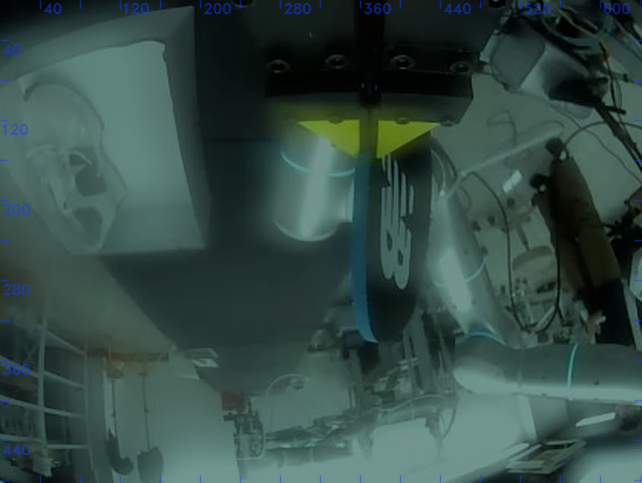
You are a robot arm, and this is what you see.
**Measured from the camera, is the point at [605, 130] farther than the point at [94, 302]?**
No.

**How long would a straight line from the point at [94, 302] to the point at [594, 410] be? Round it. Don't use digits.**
Six hundred eighty-five centimetres.

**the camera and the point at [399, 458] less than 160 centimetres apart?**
No.

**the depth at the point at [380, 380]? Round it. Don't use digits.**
Three hundred sixty-six centimetres.

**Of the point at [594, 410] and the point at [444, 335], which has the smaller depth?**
The point at [444, 335].

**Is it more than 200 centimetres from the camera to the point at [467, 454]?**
Yes.

